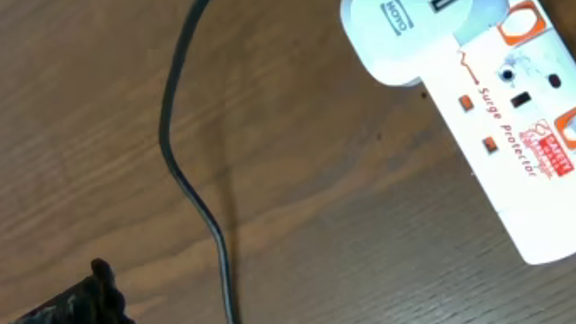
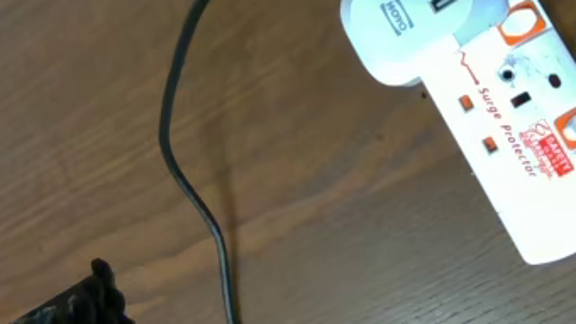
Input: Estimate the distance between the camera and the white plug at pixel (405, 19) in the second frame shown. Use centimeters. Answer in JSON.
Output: {"estimate_cm": 21.8}
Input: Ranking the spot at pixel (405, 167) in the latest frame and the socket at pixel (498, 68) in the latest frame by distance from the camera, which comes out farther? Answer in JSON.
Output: {"estimate": "spot at pixel (405, 167) in the latest frame"}
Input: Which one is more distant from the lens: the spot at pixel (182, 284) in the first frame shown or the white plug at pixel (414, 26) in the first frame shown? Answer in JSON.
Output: {"estimate": "spot at pixel (182, 284) in the first frame shown"}
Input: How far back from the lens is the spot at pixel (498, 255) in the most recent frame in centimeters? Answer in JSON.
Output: {"estimate_cm": 26.8}
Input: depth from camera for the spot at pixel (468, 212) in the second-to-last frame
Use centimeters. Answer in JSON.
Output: {"estimate_cm": 27.2}
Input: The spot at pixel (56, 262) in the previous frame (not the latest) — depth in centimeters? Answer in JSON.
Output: {"estimate_cm": 37.6}
